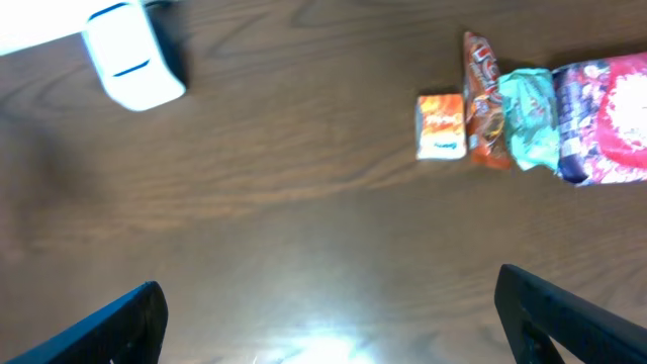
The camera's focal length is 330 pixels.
Give the along-axis distance from the fingertip plane to the green packet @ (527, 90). Answer: 0.298m
Determine, in the wrist camera frame, whether the TCP must shift up or down to point straight at the green packet. Answer: Up
which way to nudge the arm for the green packet, left or right Answer: Right
